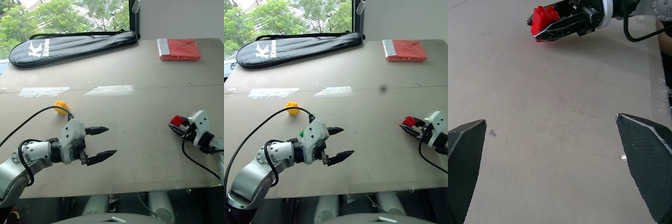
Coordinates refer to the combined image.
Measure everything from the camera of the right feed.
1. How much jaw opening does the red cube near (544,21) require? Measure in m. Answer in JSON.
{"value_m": 0.039}
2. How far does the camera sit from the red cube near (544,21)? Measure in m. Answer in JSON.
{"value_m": 0.260}
